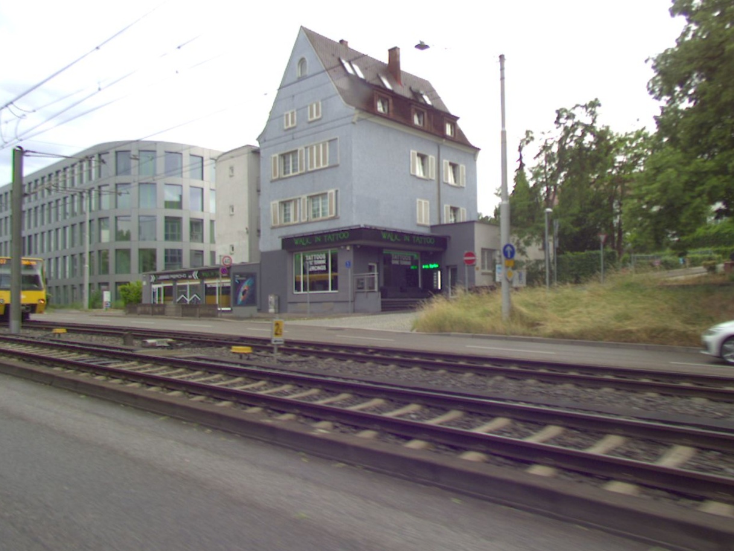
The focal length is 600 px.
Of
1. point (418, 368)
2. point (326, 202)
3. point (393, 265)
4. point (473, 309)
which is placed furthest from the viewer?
point (393, 265)

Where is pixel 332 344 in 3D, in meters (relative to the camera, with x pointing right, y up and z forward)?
(-1.09, -2.12, 19.32)

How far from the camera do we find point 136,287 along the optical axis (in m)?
56.2

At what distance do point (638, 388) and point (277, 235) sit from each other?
107 ft

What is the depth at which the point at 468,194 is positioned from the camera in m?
43.4

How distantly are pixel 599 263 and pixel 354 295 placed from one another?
1603cm

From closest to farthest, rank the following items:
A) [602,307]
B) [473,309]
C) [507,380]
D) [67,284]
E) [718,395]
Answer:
[718,395], [507,380], [602,307], [473,309], [67,284]

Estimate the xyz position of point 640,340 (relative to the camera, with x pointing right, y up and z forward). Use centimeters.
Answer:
(826, -190, 1774)

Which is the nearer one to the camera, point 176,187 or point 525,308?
point 525,308

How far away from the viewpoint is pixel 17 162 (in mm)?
24995

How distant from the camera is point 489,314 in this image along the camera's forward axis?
2406 centimetres

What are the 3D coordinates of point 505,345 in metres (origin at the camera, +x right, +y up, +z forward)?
(4.42, -2.17, 18.92)

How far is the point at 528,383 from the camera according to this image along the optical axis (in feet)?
31.2

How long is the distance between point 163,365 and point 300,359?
292 cm

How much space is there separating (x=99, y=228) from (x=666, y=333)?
213ft

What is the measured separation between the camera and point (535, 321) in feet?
71.6

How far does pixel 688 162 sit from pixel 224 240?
37906 mm

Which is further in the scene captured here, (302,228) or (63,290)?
(63,290)

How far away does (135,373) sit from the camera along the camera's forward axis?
39.6 feet

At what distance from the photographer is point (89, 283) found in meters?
59.4

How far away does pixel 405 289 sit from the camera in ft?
136

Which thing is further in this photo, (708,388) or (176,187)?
(176,187)

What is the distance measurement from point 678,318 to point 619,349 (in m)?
2.40
